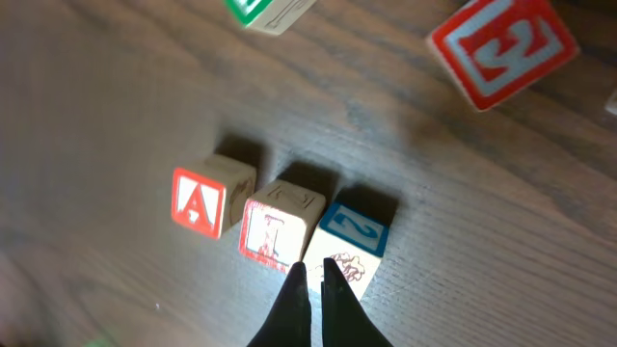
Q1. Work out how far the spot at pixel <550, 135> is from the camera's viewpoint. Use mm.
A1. approx. 118 millimetres

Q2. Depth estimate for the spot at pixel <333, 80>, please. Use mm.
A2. approx. 141 millimetres

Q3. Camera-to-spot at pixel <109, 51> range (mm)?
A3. approx. 180 millimetres

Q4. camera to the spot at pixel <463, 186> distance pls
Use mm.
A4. approx. 134 millimetres

